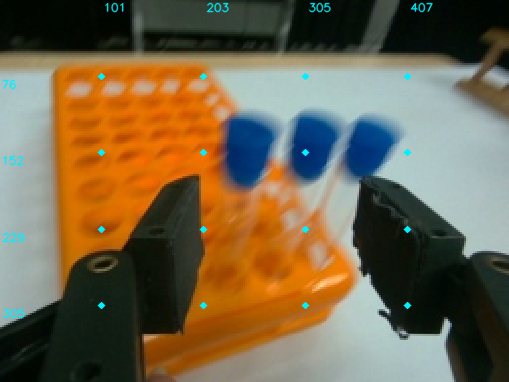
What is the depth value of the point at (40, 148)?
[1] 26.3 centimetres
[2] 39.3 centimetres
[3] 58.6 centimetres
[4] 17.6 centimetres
[1] 26.3 centimetres

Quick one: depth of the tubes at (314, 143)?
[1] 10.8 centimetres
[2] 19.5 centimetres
[1] 10.8 centimetres

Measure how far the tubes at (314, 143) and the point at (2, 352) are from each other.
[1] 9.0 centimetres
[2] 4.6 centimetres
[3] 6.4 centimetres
[1] 9.0 centimetres

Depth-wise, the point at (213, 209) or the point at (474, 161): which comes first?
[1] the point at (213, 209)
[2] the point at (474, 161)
[1] the point at (213, 209)

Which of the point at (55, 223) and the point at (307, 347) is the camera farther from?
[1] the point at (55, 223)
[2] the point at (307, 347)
[1] the point at (55, 223)

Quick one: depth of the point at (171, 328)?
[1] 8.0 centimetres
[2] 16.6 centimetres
[1] 8.0 centimetres

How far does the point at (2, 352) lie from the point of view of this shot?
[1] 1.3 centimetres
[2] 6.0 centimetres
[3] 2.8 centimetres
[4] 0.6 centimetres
[2] 6.0 centimetres

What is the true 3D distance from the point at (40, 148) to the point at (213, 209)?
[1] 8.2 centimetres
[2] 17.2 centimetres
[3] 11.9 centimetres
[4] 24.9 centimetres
[2] 17.2 centimetres

